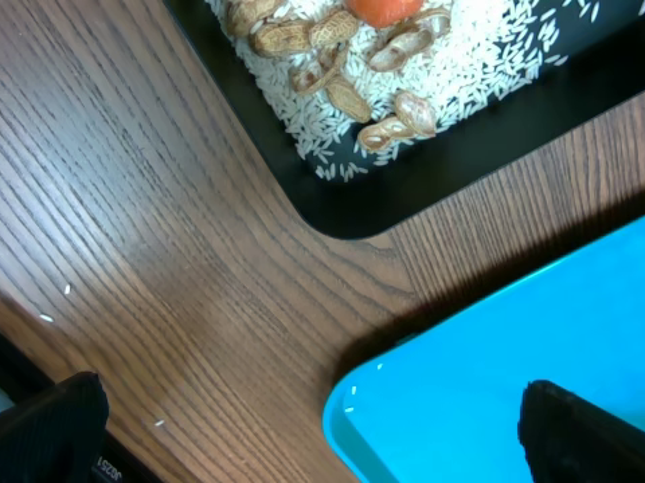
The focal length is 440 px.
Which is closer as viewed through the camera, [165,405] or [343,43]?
[343,43]

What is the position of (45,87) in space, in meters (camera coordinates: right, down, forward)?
(-0.112, -0.062, 0.173)

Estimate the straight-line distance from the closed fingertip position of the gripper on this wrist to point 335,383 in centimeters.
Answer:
17.2

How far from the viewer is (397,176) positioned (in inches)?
7.52

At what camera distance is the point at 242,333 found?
23.6 centimetres

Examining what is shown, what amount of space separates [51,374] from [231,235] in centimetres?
13.4

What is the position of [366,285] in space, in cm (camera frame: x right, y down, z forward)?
(2.3, 2.3, 22.9)

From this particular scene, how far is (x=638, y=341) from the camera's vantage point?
0.873 feet

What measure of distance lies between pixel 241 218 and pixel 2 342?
143 millimetres

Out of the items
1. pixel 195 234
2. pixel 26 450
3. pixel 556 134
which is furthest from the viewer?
pixel 195 234

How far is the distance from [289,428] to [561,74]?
0.789 ft

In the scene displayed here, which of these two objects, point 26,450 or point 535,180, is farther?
point 535,180

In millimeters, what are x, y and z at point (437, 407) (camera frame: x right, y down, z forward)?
(72, 104, 273)

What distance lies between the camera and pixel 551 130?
166 millimetres

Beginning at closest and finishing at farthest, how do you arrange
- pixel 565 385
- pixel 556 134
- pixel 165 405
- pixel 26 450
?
pixel 26 450
pixel 556 134
pixel 165 405
pixel 565 385

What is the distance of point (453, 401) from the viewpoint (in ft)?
0.895

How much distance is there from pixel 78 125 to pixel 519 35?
186mm

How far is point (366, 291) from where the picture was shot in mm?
231

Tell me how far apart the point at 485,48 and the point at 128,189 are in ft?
0.541

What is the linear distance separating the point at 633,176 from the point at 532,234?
0.179ft

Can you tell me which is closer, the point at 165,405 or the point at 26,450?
the point at 26,450

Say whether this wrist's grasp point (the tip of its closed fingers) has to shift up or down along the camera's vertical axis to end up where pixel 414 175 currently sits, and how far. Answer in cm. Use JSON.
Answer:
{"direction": "up", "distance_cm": 6.2}

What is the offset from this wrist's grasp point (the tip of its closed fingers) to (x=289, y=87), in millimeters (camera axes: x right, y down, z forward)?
(-11, -96, 81)

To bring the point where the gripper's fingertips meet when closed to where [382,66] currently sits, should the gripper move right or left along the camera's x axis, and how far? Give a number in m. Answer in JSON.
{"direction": "right", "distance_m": 0.026}

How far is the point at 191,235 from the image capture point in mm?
208

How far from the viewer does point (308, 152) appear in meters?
0.192

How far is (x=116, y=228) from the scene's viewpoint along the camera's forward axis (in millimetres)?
203
